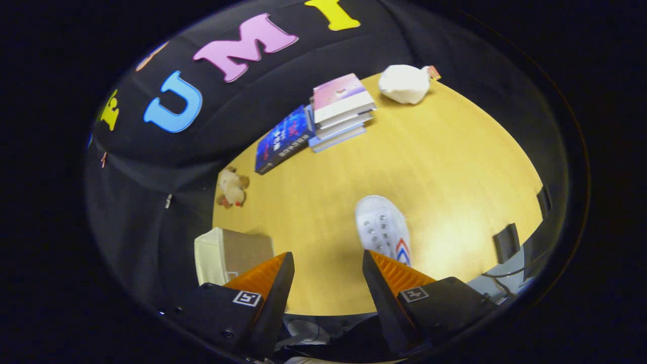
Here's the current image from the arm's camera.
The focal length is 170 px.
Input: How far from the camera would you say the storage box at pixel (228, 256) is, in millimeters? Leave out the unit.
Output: 270
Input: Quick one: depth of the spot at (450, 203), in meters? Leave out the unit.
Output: 0.241
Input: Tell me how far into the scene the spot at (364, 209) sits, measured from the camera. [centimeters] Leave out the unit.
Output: 28.1
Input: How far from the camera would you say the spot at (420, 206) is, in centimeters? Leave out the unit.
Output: 27.2
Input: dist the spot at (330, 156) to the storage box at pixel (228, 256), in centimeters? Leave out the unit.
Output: 37.1
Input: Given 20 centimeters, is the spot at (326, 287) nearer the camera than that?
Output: no
